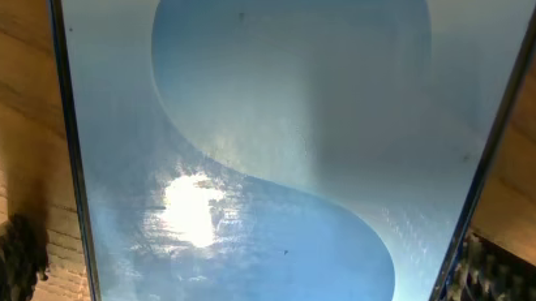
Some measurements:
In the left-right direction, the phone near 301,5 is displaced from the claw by 1.2 centimetres right.
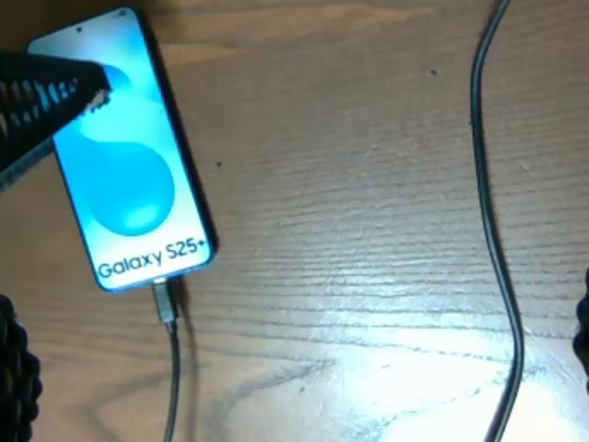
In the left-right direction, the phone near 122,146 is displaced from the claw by 9.6 centimetres left.
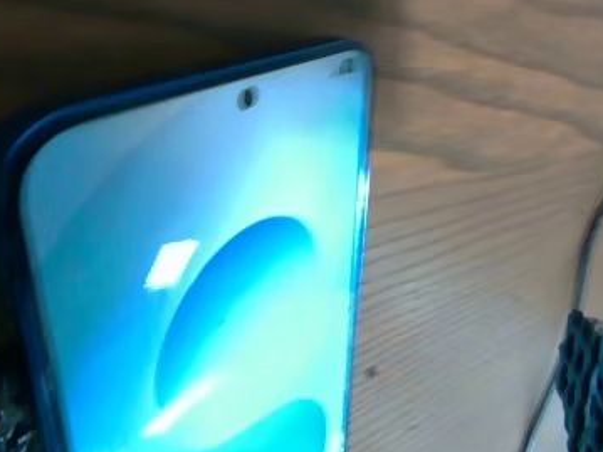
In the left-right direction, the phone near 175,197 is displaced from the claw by 2.3 centimetres left.
